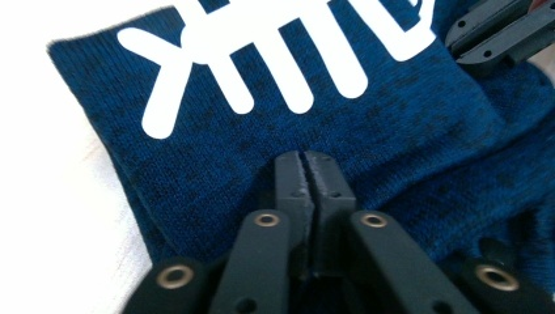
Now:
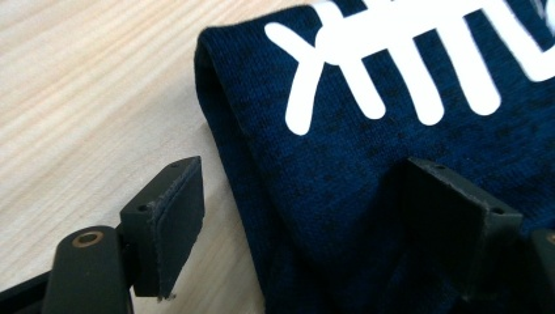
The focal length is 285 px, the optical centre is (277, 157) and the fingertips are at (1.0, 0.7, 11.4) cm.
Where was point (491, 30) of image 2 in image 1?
[354, 14]
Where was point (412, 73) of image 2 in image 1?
[279, 64]
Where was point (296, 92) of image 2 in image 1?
[156, 96]
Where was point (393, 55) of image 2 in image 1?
[258, 48]
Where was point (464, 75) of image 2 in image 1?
[329, 60]
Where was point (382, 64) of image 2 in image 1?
[249, 58]
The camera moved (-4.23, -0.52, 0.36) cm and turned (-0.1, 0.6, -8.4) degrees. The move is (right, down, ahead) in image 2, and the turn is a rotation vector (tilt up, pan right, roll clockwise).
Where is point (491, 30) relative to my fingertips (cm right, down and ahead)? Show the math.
In image 1: (354, 14)
Lens distortion: small
With the camera's turn undone = (354, 14) rotated by (0.1, -0.6, 8.4) degrees = (371, 26)
Disparity in x = 371 − 491 = -120 px
Pixels from centre = 371 − 277 = 94 px
Depth = (focal length × move right − pixels from centre × move ahead) ÷ disparity = (285 × (-4.23) − 94 × 0.36) ÷ (-120) = (-1205.55 − 33.84) ÷ (-120) = -1239.39 ÷ (-120) = 10.3 cm
Right of the camera = (x − centre x) × depth ÷ focal length = (491 − 277) × 10.3 ÷ 285 = 7.7 cm
Down from the camera = (y − centre y) × depth ÷ focal length = (30 − 157) × 10.3 ÷ 285 = -4.6 cm
From the fingertips = (right, down, depth) − fingertips = (7.7, -4.6, 10.3) − (1.0, 0.7, 11.4) = (6.7, -5.3, -1.1) cm
Would the fingertips close on that exact spot? no
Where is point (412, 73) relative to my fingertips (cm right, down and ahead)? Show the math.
In image 1: (279, 64)
Lens distortion: small
With the camera's turn undone = (279, 64) rotated by (0.1, -0.6, 8.4) degrees = (290, 65)
Disparity in x = 290 − 412 = -122 px
Pixels from centre = 290 − 277 = 13 px
Depth = (focal length × move right − pixels from centre × move ahead) ÷ disparity = (285 × (-4.23) − 13 × 0.36) ÷ (-122) = (-1205.55 − 4.68) ÷ (-122) = -1210.23 ÷ (-122) = 9.9 cm
Right of the camera = (x − centre x) × depth ÷ focal length = (412 − 277) × 9.9 ÷ 285 = 4.7 cm
Down from the camera = (y − centre y) × depth ÷ focal length = (73 − 157) × 9.9 ÷ 285 = -2.9 cm
From the fingertips = (right, down, depth) − fingertips = (4.7, -2.9, 9.9) − (1.0, 0.7, 11.4) = (3.7, -3.6, -1.5) cm
Would the fingertips close on that exact spot? no
